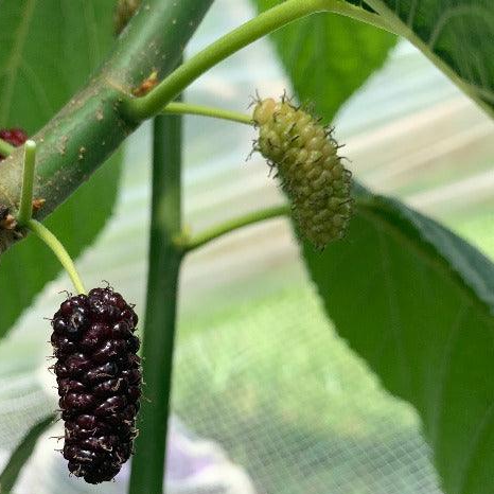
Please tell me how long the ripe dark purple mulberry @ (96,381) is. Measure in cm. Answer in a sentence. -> At full length, the ripe dark purple mulberry @ (96,381) measures close to 3.2 centimeters.
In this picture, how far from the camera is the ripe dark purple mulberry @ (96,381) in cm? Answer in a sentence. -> The ripe dark purple mulberry @ (96,381) appears at a camera distance of 24.4 centimeters.
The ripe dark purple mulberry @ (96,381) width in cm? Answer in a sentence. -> From the image, the width of the ripe dark purple mulberry @ (96,381) is estimated at 1.4 centimeters.
